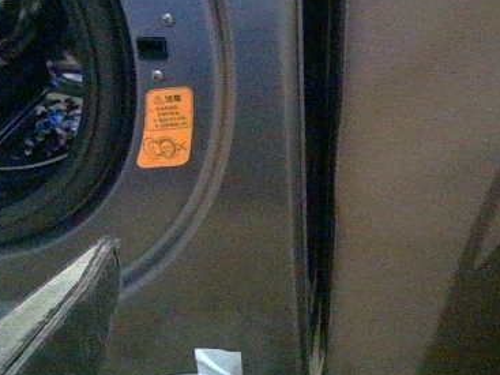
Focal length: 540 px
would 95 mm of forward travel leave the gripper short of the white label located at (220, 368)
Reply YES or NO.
YES.
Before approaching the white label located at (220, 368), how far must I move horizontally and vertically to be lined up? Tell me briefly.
Shift 66 mm to the left and 353 mm down.
